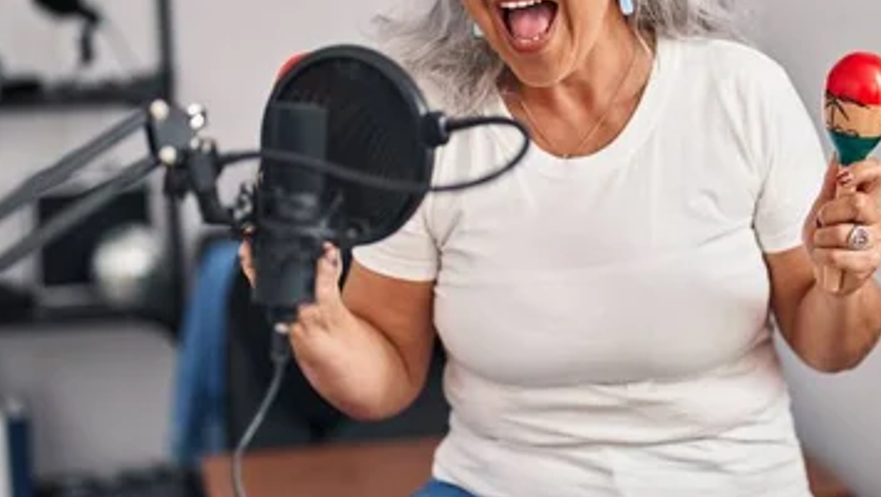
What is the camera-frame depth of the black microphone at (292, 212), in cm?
112.2
